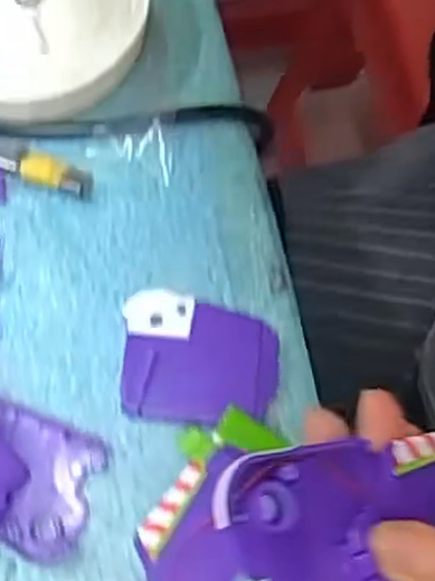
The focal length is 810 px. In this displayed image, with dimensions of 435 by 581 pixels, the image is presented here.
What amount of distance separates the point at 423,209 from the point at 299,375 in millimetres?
159

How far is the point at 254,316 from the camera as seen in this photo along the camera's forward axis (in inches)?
13.19

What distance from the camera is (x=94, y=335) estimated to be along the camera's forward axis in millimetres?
328

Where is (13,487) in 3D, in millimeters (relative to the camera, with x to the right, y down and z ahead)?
(-77, 74, 295)

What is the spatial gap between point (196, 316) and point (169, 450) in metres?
0.06

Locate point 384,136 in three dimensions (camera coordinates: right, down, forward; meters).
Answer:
(0.244, -0.227, 1.261)

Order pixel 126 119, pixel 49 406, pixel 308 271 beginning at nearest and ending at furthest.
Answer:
1. pixel 49 406
2. pixel 126 119
3. pixel 308 271

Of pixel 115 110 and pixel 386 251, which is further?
pixel 386 251

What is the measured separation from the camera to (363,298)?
0.42 meters

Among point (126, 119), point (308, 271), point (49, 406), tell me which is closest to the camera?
point (49, 406)

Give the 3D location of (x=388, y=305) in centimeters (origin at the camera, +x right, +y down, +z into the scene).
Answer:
(8.7, 0.8, 42.7)

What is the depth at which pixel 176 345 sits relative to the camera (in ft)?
1.06

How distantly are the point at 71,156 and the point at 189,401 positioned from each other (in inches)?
4.66

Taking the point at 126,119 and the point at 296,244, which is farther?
the point at 296,244

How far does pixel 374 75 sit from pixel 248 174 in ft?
2.97

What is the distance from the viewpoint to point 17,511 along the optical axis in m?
0.30

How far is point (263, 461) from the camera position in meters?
0.21

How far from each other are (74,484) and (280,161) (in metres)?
1.00

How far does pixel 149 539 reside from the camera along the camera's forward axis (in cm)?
29.0

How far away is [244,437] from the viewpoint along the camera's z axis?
0.30m

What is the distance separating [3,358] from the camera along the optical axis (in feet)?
1.05

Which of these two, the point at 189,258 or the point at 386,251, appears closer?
the point at 189,258

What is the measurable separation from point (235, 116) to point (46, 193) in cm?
9.1
